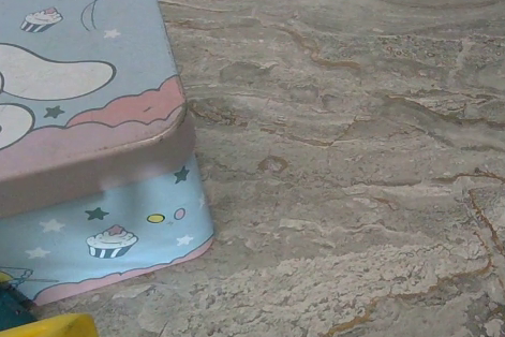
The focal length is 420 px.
Q1. Down or up in the image: which way moves the gripper toward the tin @ <75, 86>?
A1. up

Q2. Is 10 cm forward too short, in the sense that the gripper's fingertips would stop short of the tin @ <75, 86>? (Y/N)
A2. N

Q3. Is the tin @ <75, 86> left or right of the fingertips from this viewpoint?
A3. left

